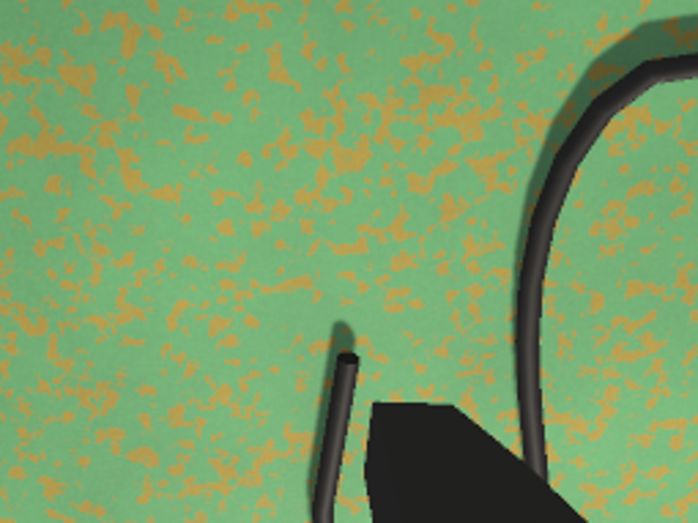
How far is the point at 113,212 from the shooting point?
0.642 ft

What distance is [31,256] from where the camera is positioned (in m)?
0.198

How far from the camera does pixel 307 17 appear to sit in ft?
0.603

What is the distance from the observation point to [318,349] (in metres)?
0.213

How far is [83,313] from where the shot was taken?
204mm

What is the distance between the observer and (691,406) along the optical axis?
228 millimetres

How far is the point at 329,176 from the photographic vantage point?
19.7 centimetres

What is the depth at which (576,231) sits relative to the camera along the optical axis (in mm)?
208

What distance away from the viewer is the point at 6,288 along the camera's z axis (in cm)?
20.0
